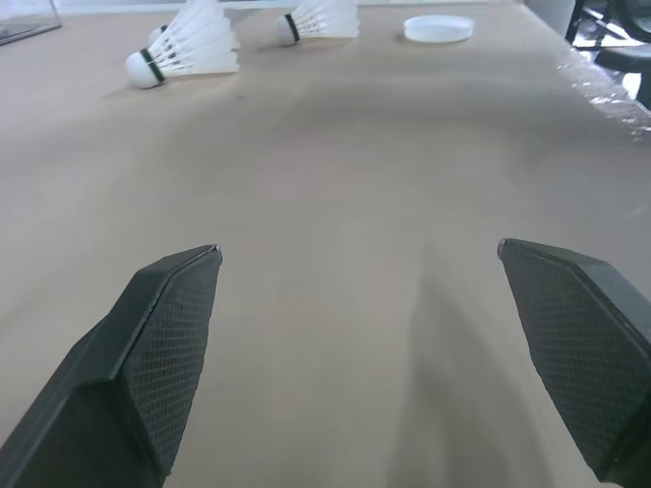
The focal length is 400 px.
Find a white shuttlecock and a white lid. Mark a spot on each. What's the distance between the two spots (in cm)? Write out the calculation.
White shuttlecock: pixel (317, 17), depth ≈ 36.5 cm
White lid: pixel (425, 27), depth ≈ 38.1 cm
Gap across the image ≈ 10.3 cm
Depth gap = 38.1 - 36.5 = 1.6 cm
Distance = √(gap across the image² + depth gap²) = √(10.3² + 1.6²) = 10.4 cm
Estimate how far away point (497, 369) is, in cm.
10.6
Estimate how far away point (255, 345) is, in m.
0.108
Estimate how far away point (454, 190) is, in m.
0.181
